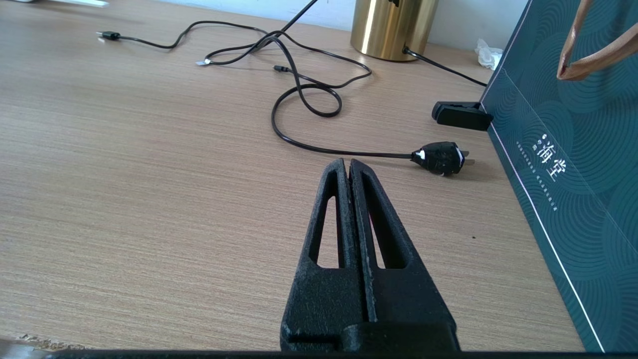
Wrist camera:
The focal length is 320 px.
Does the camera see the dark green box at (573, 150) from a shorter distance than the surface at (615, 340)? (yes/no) no
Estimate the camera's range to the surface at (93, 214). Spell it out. two hundred thirty-one millimetres
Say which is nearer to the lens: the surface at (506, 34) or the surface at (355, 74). the surface at (355, 74)
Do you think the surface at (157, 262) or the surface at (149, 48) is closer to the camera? the surface at (157, 262)
